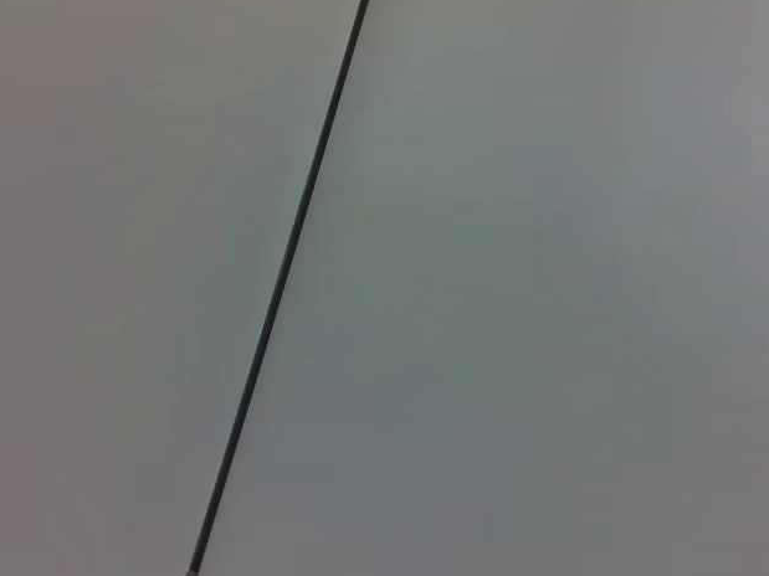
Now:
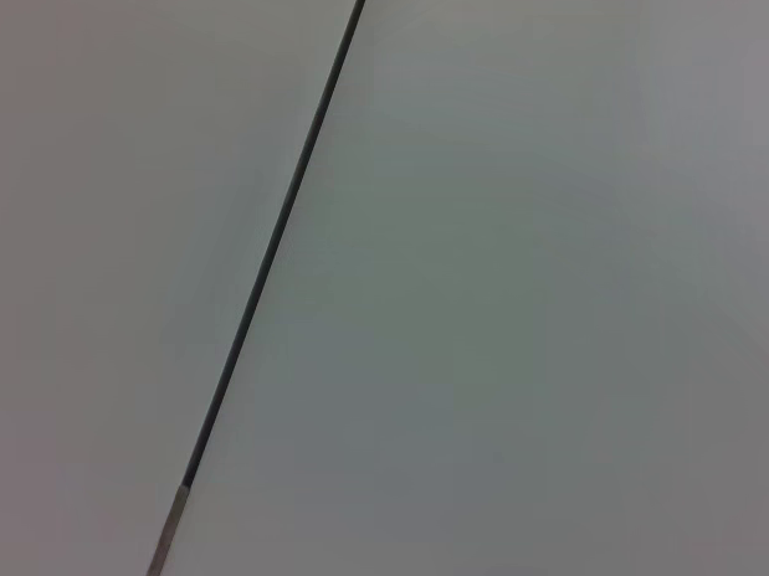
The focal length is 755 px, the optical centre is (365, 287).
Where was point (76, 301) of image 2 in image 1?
[79, 395]
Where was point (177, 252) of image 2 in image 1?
[175, 340]
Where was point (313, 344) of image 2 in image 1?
[312, 421]
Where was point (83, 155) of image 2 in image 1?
[81, 253]
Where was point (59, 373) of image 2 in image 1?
[64, 468]
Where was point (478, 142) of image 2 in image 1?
[460, 214]
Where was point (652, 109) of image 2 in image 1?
[625, 174]
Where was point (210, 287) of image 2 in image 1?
[209, 372]
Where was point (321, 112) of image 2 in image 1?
[308, 195]
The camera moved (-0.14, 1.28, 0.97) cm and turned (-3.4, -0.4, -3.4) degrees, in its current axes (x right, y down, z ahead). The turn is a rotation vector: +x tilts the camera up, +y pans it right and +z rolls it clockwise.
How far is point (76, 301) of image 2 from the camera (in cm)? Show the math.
Match in image 1: (79, 395)
Lens distortion: small
Without the rotation = (79, 395) rotated by (3.4, 0.4, 3.4) degrees = (82, 333)
Shift in y = 333 - 301 = 32 px
Pixels from centre = 333 - 287 = 46 px
Depth = (focal length × move down - pixels from centre × move ahead) / shift = (755 × 1.28 - 46 × 0.97) / 32 = (966.4 - 44.62) / 32 = 921.78 / 32 = 28.8 cm
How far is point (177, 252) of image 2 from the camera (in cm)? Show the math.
Match in image 1: (175, 340)
Lens distortion: small
Without the rotation = (175, 340) rotated by (3.4, 0.4, 3.4) degrees = (179, 284)
Shift in y = 284 - 252 = 32 px
Pixels from centre = 284 - 287 = -3 px
Depth = (focal length × move down - pixels from centre × move ahead) / shift = (755 × 1.28 - (-3) × 0.97) / 32 = (966.4 - (-2.91)) / 32 = 969.31 / 32 = 30.3 cm
